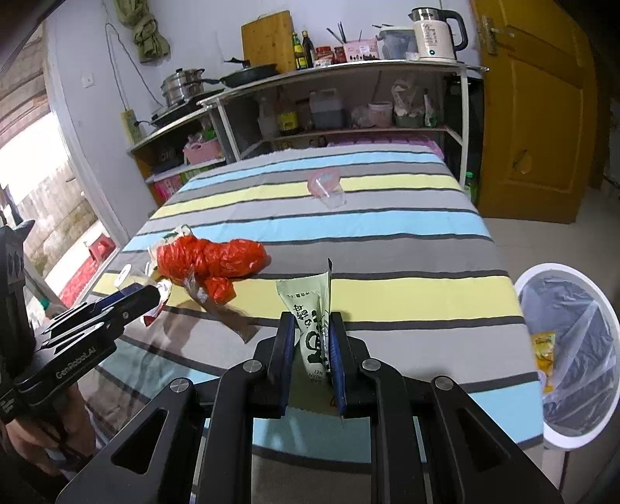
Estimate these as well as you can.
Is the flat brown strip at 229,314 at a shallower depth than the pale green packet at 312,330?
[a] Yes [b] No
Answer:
b
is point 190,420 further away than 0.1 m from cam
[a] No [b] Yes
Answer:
a
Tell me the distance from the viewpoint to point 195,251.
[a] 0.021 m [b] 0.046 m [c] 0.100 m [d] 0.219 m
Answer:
d
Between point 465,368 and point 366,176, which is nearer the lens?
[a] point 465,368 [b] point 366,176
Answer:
a
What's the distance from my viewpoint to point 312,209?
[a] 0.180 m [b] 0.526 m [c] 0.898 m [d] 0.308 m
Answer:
d
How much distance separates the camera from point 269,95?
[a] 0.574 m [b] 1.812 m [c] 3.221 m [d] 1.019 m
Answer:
d
